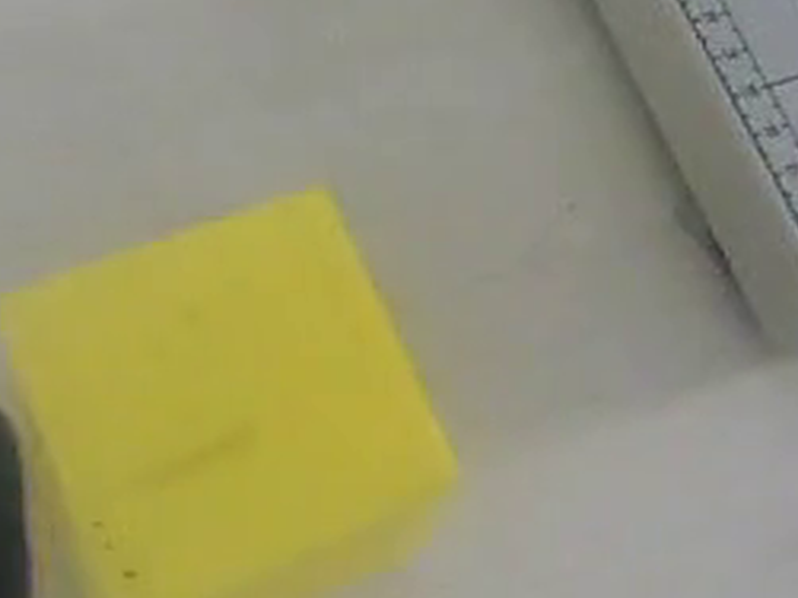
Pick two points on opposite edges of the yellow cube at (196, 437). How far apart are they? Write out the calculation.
Physical size: about 6.3 cm
Edges: (53, 496), (406, 353)
Apparent size = sqrt((406 - 53)^2 + (496 - 353)^2) = 381 px
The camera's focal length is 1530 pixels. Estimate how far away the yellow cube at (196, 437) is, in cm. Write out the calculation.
Depth = focal length * physical size / apparent size = 1530 * 6.3 / 381 = 25.3 cm
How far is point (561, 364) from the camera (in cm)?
34.0
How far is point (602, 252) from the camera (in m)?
0.355
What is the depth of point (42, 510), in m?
0.304
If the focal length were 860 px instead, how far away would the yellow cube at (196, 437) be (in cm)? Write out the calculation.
Depth = focal length * physical size / apparent size = 860 * 6.3 / 381 = 14.2 cm
